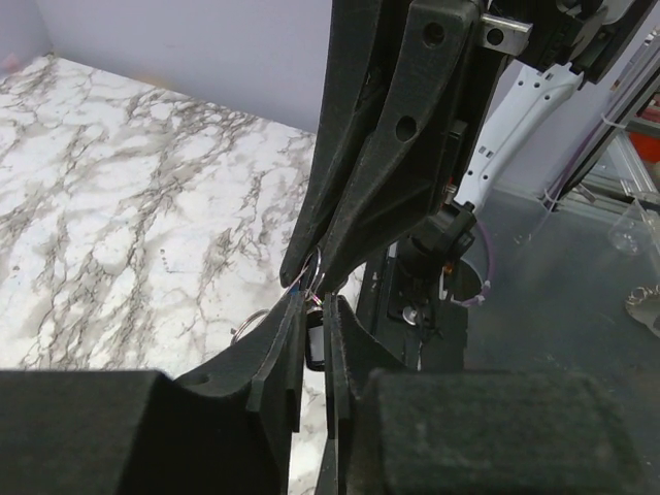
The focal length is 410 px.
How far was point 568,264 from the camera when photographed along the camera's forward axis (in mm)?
685

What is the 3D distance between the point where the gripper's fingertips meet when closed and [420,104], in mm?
83

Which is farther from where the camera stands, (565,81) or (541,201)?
(541,201)

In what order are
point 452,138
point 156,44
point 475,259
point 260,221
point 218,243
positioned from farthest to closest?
point 156,44 → point 475,259 → point 260,221 → point 218,243 → point 452,138

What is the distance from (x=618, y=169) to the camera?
3.074 ft

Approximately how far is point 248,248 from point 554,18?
0.444 m

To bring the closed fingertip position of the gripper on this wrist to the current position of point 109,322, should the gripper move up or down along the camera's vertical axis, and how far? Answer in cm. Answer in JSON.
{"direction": "down", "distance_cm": 6.2}

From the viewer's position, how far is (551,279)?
0.655 m

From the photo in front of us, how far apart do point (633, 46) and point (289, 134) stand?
566 millimetres

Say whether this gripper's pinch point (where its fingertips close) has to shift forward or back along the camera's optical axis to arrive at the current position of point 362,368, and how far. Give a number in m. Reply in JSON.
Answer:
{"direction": "back", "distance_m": 0.070}

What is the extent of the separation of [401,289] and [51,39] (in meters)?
0.844

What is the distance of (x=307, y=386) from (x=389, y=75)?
1.246ft

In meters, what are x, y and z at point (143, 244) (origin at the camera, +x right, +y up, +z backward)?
(-0.257, 0.010, -0.545)

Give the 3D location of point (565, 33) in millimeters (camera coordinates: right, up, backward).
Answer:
(141, 133, -243)

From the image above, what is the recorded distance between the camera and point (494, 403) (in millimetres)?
32

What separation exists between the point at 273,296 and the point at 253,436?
1.553 feet

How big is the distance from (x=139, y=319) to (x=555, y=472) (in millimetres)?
515

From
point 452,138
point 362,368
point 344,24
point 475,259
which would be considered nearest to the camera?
point 362,368

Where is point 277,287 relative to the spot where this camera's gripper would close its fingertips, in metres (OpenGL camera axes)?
(-0.068, -0.028, -0.396)

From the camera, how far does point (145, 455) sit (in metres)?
0.036

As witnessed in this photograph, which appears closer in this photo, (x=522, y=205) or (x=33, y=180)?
(x=33, y=180)

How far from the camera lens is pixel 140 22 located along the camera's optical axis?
734 millimetres

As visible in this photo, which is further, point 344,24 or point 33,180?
point 33,180

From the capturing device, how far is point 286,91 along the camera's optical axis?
77.2 cm

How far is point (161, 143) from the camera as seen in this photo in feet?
2.240

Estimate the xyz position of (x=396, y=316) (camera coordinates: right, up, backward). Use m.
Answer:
(0.085, -0.086, -0.546)

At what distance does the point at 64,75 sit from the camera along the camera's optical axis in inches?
29.63
